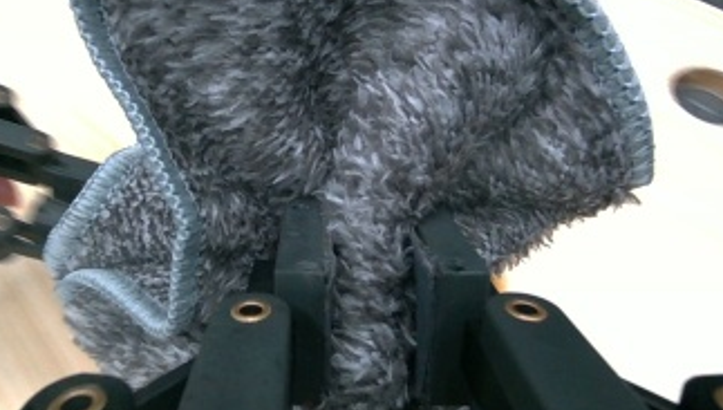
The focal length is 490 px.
sensor-to-grey cloth @ (372, 77) distance ... 9.1 centimeters
farther from camera (the spot at pixel (50, 146) vs the spot at pixel (428, 308)) ... The spot at pixel (50, 146)
the spot at pixel (562, 178) distance from lens ... 9.3 centimeters
closer to viewer the spot at pixel (522, 308) vs the spot at pixel (101, 119) ... The spot at pixel (522, 308)
distance camera to the spot at pixel (614, 97) ... 8.7 centimeters
the spot at pixel (630, 148) distance from viewpoint ... 8.9 centimeters
the spot at pixel (630, 148) to the grey cloth @ (372, 77) straight line ... 4.7 centimeters
